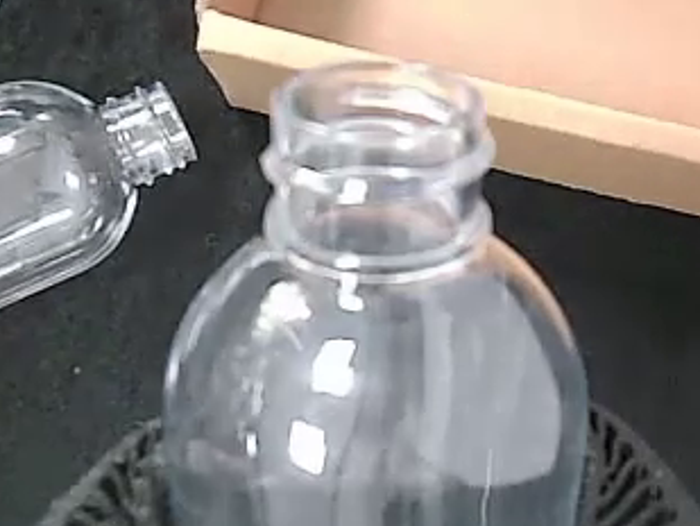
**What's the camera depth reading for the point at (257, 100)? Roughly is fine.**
229 millimetres

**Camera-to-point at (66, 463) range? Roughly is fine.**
240 millimetres

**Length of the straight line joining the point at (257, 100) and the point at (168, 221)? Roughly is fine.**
37 millimetres

